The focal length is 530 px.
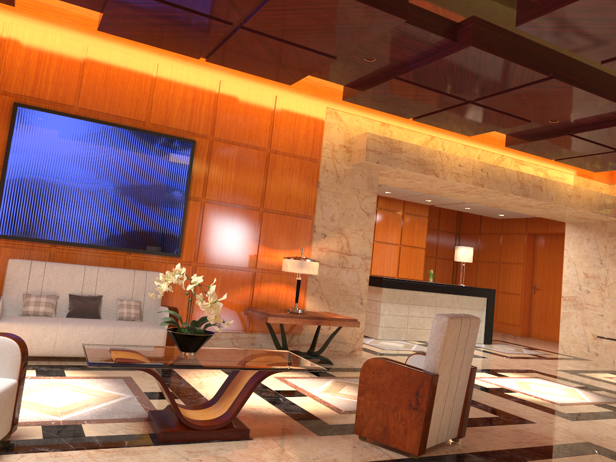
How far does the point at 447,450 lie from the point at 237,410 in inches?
60.2

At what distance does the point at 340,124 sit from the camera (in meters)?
7.74

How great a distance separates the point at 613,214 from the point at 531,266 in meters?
4.02

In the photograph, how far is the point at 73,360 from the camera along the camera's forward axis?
534 cm

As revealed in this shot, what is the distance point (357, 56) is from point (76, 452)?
4.25 meters

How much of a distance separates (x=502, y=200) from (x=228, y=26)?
645cm

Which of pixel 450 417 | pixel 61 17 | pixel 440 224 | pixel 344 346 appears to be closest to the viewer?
pixel 450 417

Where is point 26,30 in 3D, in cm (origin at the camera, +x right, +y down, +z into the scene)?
(-307, -196, 582)

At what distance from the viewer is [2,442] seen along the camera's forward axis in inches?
120

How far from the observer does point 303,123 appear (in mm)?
7400

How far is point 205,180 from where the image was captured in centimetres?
672

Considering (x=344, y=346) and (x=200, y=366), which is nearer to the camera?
(x=200, y=366)

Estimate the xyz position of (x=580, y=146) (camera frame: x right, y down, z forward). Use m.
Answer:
(3.84, -0.89, 7.52)

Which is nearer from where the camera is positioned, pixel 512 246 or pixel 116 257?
pixel 116 257

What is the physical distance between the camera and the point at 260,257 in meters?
7.00

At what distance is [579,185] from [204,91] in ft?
24.6

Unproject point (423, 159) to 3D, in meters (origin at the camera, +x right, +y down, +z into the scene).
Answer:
(1.73, -0.76, 7.98)

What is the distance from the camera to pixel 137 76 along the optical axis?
6358mm

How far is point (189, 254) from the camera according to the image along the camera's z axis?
656 cm

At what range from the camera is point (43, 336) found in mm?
5101

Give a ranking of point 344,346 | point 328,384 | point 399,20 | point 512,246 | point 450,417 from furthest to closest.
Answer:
point 512,246 > point 344,346 > point 328,384 > point 399,20 > point 450,417

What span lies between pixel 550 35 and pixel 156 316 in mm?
4834

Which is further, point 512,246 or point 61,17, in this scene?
point 512,246
